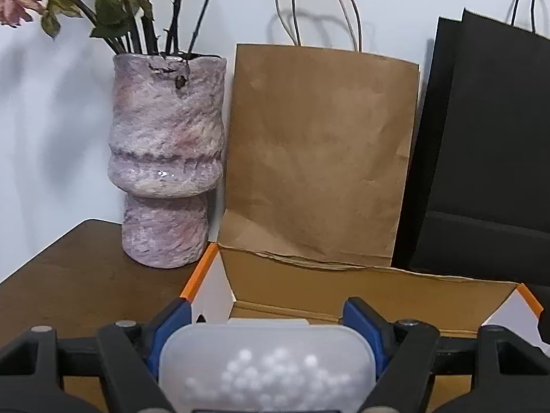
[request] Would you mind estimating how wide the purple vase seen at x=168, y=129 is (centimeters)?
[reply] 13 centimeters, roughly.
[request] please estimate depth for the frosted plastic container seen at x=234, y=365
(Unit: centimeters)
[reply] Around 10 centimeters.
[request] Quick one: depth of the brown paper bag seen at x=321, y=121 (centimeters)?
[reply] Estimated at 41 centimeters.
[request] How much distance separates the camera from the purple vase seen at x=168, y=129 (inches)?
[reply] It's about 15 inches away.
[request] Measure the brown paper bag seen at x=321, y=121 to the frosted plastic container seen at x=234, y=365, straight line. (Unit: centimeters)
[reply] My estimate is 35 centimeters.
